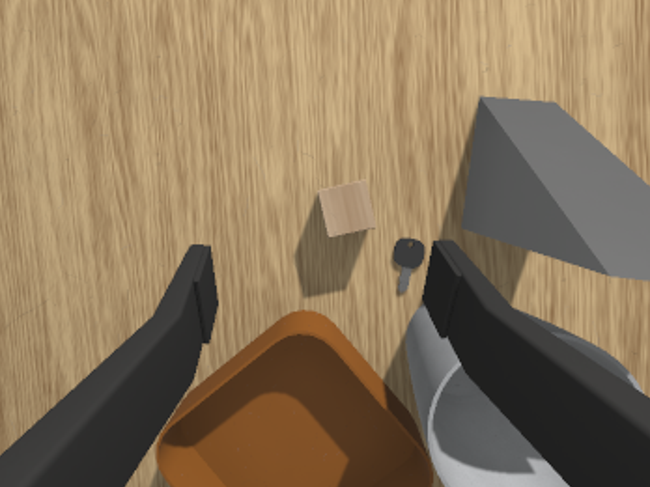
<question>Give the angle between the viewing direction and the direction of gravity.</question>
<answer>9 degrees.</answer>
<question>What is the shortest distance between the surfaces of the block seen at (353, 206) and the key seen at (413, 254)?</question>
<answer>2.3 centimeters.</answer>
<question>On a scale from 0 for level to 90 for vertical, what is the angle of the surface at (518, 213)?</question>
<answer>90 degrees.</answer>
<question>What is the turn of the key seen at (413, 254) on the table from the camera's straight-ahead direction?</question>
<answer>10 degrees.</answer>
